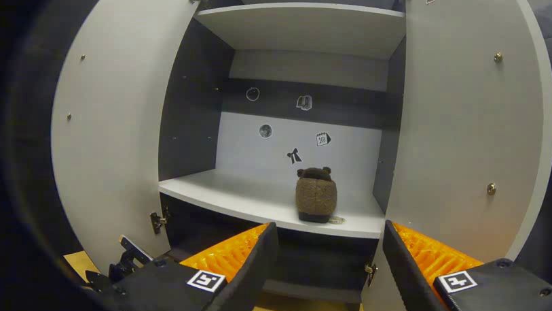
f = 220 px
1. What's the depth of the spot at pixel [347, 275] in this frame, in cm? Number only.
42.7
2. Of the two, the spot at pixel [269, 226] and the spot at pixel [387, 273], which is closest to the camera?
spot at pixel [269, 226]
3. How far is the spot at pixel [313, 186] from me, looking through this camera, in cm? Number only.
37.3
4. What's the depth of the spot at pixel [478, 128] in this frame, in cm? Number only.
10.3
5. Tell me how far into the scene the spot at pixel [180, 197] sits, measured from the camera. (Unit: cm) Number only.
44.3
